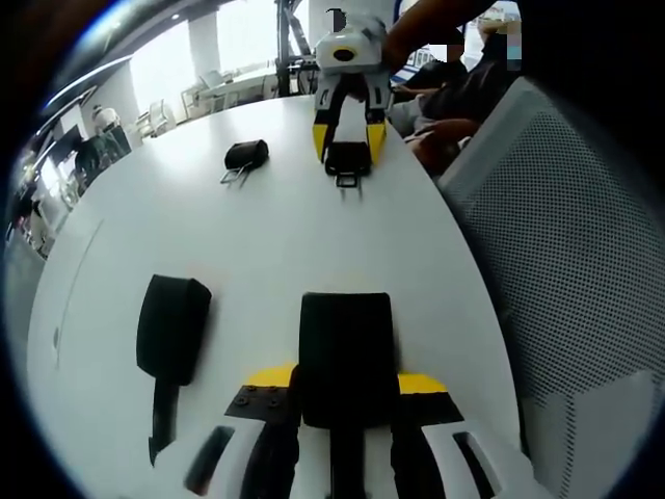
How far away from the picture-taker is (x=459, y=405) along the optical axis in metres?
0.11

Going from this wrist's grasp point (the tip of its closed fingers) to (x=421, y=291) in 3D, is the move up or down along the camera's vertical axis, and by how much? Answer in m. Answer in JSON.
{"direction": "up", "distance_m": 0.039}

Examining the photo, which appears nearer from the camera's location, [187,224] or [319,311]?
[319,311]

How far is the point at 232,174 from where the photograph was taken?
0.24 metres

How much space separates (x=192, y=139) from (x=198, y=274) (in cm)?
39.7

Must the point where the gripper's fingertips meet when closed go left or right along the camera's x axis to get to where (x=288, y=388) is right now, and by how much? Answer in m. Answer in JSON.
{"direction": "left", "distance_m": 0.027}

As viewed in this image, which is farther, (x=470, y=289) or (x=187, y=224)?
(x=187, y=224)

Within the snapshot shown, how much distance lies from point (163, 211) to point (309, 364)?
0.872 ft

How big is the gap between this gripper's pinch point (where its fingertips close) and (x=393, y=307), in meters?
0.05

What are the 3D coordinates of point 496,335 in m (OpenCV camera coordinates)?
(0.117, 0.053, 0.133)

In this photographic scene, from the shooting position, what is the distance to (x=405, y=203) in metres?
0.21

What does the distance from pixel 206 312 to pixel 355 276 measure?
0.380 ft

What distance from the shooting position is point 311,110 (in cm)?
37.8

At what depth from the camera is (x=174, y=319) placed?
0.11 metres

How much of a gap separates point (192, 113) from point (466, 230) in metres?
4.81

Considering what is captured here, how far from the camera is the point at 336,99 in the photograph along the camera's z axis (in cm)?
22.4

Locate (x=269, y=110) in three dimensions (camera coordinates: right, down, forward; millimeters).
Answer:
(-170, -359, 397)

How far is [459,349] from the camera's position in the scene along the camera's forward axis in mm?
129

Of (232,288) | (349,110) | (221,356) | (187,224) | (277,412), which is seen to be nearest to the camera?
(277,412)

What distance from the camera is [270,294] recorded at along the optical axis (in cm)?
15.1

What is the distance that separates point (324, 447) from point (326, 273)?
11.9cm

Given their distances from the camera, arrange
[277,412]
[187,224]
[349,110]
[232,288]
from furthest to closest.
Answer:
1. [349,110]
2. [187,224]
3. [232,288]
4. [277,412]

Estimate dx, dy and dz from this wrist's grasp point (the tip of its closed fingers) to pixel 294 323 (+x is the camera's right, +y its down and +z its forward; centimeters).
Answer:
(-3.5, -2.0, 2.4)

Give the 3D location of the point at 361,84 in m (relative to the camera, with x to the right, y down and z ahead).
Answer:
(0.025, -0.251, 0.229)

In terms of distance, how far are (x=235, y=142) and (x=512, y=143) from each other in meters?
0.39

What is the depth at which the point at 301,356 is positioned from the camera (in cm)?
10.3

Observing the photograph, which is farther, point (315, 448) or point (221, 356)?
point (221, 356)
